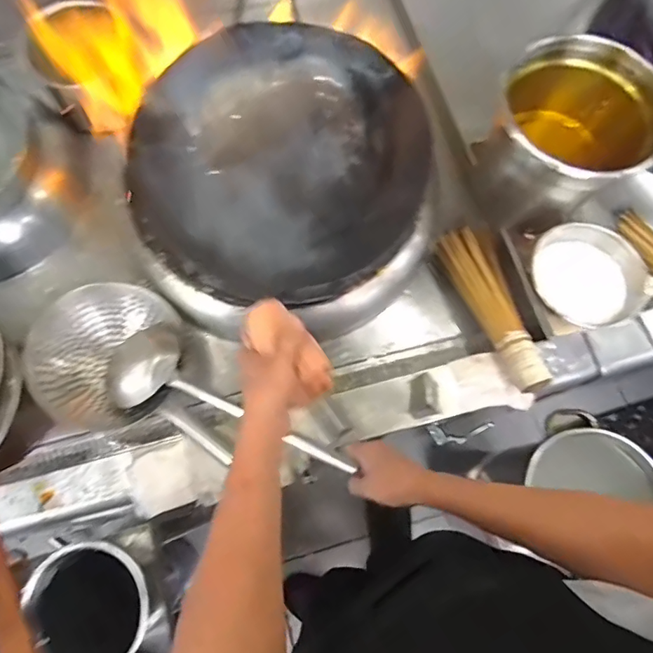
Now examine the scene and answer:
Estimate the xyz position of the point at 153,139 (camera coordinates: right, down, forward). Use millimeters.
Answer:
(-248, -265, 692)

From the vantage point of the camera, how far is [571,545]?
1.495 feet

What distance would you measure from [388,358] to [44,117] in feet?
2.56

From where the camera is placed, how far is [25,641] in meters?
0.46

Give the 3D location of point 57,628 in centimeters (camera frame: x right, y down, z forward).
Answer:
(-38.0, 42.7, 64.2)

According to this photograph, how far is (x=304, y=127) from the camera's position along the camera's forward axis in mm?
839

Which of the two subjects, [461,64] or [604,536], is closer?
[604,536]

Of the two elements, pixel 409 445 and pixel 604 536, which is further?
pixel 409 445

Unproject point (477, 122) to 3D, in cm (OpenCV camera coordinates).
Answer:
(26.3, -35.9, 90.2)

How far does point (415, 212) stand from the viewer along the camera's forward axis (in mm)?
814

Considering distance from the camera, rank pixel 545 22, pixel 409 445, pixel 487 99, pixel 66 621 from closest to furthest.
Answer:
pixel 66 621 → pixel 487 99 → pixel 545 22 → pixel 409 445

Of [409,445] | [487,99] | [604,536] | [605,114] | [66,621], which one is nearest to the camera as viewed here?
[604,536]

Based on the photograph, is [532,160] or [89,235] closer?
[532,160]

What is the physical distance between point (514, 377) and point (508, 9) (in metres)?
0.90

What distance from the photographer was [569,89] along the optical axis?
0.78 metres

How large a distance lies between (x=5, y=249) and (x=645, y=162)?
104.7 cm

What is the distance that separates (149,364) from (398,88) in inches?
22.23

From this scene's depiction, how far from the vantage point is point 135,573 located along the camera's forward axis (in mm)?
591

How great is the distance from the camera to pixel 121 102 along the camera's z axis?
722 mm

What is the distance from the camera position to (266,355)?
563mm

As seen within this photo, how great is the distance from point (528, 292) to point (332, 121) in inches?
16.90

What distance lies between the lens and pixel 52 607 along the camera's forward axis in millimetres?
649

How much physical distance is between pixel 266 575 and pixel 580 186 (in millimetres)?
666
